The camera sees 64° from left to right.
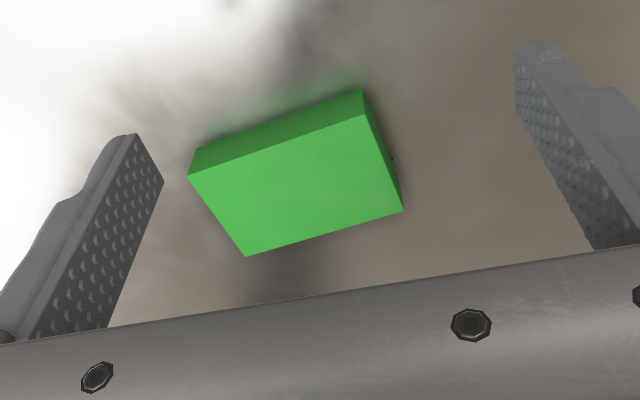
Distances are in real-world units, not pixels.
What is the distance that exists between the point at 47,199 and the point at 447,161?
0.720 feet

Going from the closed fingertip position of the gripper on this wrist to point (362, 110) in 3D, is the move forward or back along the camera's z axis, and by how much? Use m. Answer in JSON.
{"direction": "forward", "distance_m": 0.070}

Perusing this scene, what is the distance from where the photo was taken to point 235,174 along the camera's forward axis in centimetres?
24.1

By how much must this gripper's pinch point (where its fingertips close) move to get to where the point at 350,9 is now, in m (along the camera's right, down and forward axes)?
(0.012, -0.056, 0.062)

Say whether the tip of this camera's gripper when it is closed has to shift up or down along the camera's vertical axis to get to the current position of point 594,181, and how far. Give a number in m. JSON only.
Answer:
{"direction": "down", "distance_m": 0.020}

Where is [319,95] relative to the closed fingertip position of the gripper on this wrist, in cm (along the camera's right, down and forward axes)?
(-0.1, -2.5, 8.8)

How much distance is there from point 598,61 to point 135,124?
0.22 m

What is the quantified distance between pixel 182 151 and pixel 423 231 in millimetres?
142

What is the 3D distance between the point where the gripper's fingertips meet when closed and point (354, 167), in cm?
8.7

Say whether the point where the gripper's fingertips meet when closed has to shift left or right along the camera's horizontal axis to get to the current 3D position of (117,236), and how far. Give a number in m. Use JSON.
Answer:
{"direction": "left", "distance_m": 0.054}

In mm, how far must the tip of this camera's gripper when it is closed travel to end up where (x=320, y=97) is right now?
92

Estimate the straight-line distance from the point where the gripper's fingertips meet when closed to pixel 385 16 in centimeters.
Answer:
8.8

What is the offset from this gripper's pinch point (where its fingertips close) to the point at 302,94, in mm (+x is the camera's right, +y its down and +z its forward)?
(-9, -26, 88)

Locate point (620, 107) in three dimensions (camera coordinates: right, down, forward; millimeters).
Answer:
(62, -19, 105)

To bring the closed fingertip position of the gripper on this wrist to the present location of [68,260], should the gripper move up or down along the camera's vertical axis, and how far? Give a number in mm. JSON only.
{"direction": "down", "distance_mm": 37}

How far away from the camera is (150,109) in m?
0.25

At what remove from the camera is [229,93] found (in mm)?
241

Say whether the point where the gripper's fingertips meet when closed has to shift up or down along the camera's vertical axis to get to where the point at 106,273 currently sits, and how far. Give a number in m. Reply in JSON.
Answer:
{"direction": "down", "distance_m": 0.042}

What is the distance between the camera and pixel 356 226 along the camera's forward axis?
0.29 m

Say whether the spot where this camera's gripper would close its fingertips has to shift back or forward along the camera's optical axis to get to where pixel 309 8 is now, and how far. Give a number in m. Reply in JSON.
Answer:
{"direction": "forward", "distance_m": 0.062}
